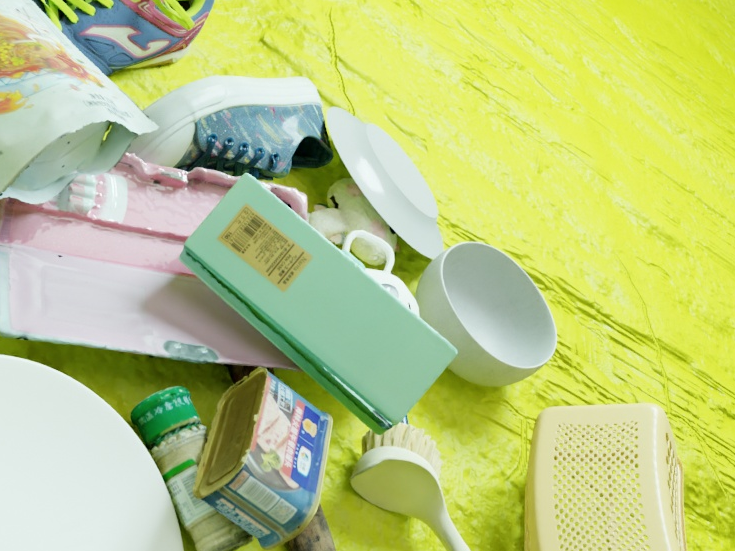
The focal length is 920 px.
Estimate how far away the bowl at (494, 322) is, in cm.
81.6
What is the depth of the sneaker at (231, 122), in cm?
75.8
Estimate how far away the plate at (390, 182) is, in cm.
85.4
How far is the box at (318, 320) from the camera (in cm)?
60.9
